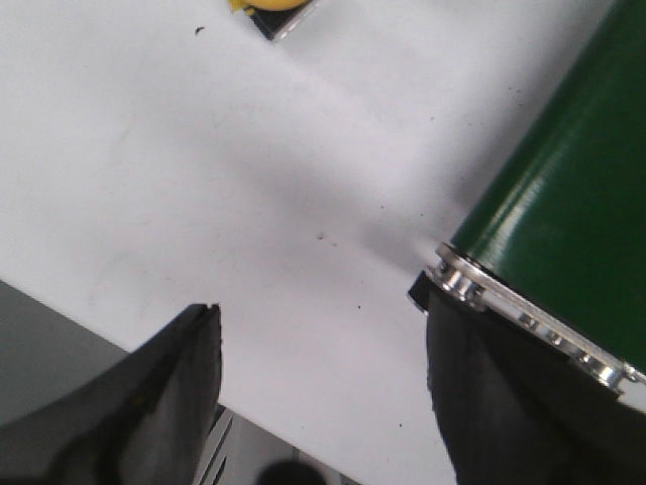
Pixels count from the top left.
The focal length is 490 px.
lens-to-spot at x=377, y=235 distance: 25.2cm
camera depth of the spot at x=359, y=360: 26.6cm
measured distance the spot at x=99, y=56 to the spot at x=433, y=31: 15.5cm
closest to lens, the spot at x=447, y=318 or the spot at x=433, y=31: The spot at x=447, y=318
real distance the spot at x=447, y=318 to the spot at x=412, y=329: 15.4cm
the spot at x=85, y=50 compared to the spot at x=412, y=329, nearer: The spot at x=85, y=50
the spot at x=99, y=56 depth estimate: 22.9cm
